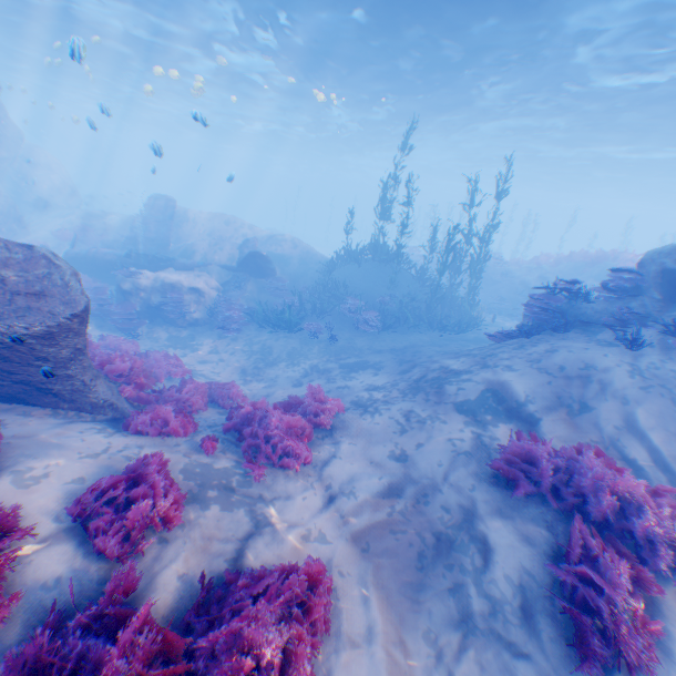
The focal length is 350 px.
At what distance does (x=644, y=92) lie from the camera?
771 inches

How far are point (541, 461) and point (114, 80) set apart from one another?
42.1 meters

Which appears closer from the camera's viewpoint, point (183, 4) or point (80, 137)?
point (183, 4)

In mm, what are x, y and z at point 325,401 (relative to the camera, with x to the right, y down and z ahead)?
(-323, 1576, 8702)

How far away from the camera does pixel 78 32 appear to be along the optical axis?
22224 mm

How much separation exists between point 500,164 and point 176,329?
42590 mm

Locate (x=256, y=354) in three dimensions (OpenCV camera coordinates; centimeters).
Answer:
(-329, 66, 1422)

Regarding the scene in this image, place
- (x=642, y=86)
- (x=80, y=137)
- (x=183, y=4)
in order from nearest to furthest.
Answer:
(x=183, y=4) → (x=642, y=86) → (x=80, y=137)

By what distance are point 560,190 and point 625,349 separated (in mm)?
57654

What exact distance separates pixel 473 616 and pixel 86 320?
7590 mm

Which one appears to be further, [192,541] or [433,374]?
[433,374]

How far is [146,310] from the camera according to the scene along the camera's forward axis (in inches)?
605

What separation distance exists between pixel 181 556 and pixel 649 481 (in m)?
6.92

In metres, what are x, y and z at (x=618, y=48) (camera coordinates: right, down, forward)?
(12.25, -12.64, 15.86)

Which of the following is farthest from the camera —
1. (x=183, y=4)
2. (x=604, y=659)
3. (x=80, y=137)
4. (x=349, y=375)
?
(x=80, y=137)

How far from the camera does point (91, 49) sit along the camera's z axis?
24660mm

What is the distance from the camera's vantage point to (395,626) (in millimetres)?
4045

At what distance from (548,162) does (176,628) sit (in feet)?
154

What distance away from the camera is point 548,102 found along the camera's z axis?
22.7m

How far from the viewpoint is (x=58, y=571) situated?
10.9ft

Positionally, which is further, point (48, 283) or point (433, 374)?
point (433, 374)

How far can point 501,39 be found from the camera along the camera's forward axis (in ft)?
53.9

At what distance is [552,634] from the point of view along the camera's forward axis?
400 centimetres
